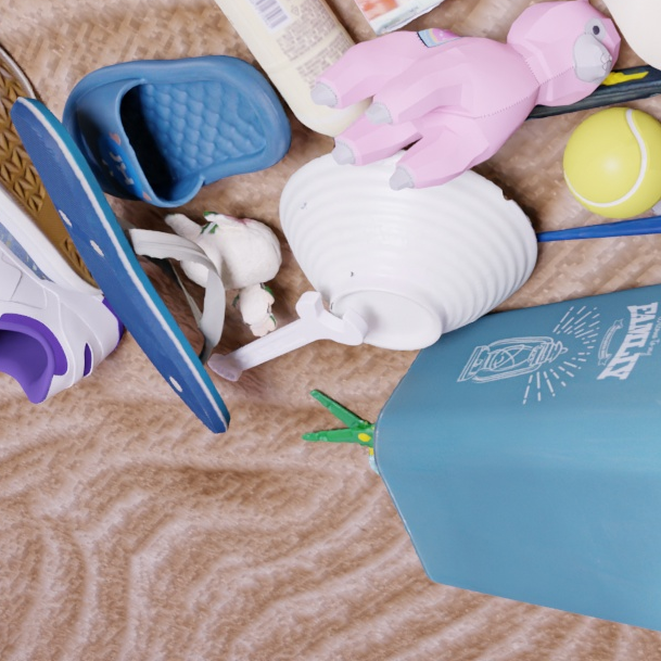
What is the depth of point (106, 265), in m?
0.675
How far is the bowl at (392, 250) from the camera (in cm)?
65.3
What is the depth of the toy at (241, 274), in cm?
73.7
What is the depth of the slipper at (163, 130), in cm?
66.1
